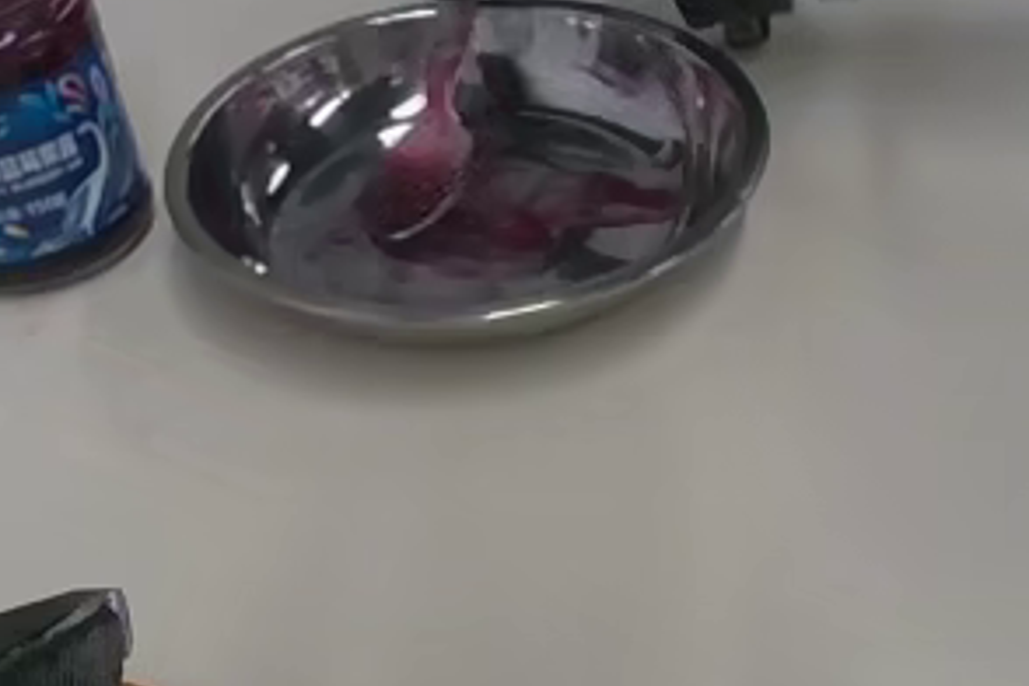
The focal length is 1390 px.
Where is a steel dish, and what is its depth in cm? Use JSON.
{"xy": [246, 246], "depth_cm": 32.0}
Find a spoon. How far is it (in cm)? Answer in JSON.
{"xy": [439, 138], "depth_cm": 35.2}
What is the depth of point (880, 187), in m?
0.33
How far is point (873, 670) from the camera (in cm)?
23.4
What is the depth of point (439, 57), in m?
0.36
